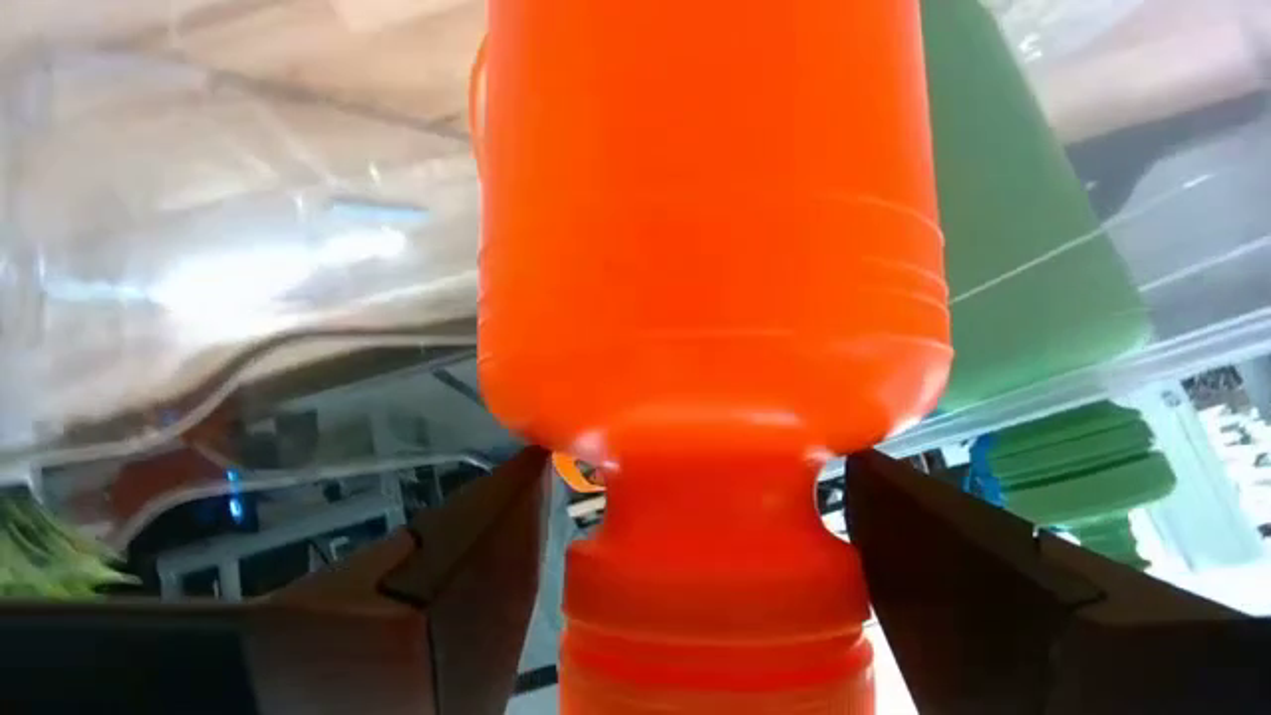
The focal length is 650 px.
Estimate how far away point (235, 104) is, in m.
0.19
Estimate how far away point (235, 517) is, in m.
3.17
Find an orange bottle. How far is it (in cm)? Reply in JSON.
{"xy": [706, 281], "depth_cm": 7.7}
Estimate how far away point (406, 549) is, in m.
0.07
